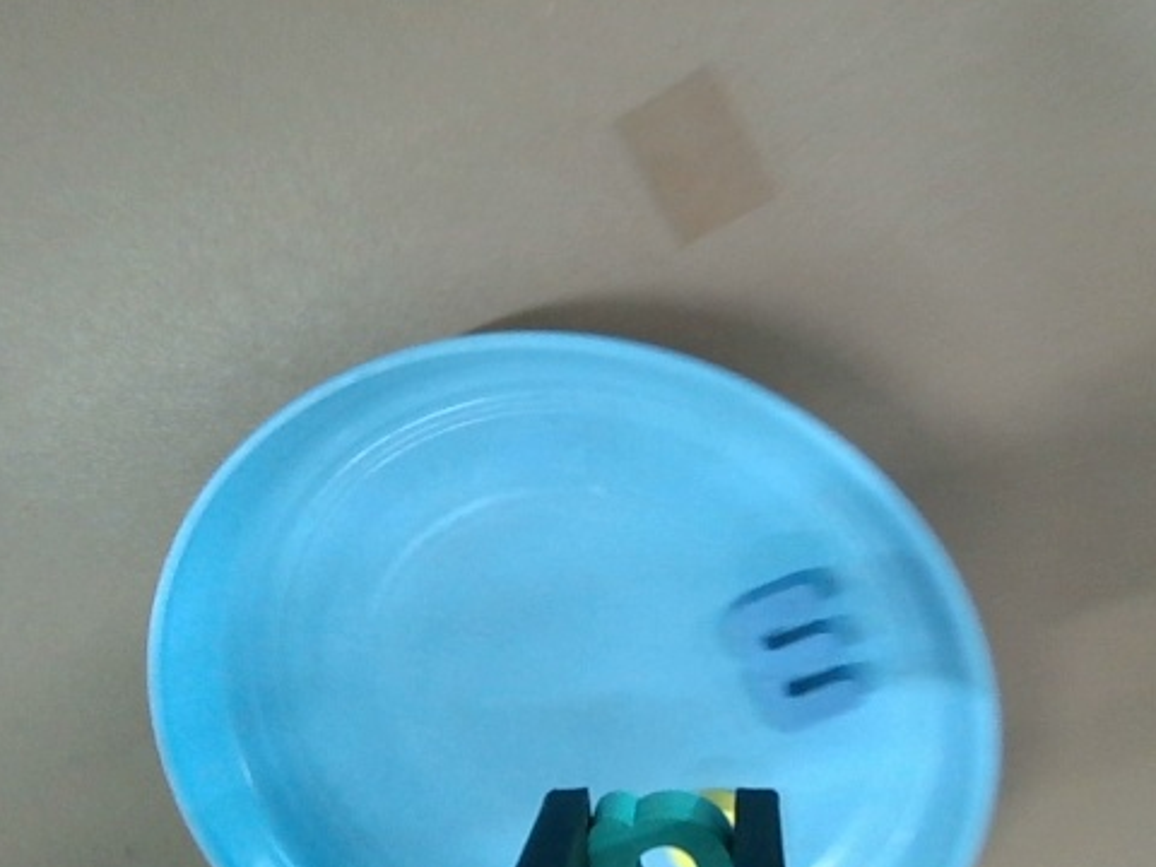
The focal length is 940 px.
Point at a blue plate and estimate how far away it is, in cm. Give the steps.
Position in the image: (506, 569)
Opposite edges: (151, 651), (977, 624)
Apparent size = √((977 - 151)² + (651 - 624)²) = 826 px
Actual size ≈ 18.7 cm
Depth = focal length · actual size / apparent size = 940 · 18.7 / 826 = 21.3 cm
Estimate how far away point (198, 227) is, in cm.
20.9
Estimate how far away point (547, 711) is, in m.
0.24
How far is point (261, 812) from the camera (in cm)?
23.8
